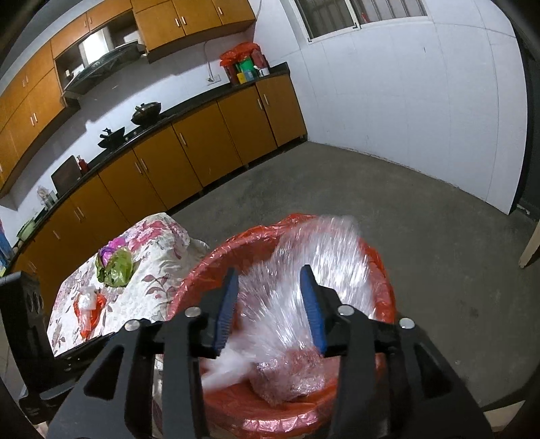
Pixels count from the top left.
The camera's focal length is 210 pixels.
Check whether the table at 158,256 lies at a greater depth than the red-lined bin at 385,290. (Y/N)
Y
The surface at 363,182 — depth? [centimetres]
119.6
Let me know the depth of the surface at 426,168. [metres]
1.008
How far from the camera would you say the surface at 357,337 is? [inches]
2.4
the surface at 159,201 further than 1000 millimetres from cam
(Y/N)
Y
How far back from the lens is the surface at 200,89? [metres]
1.812
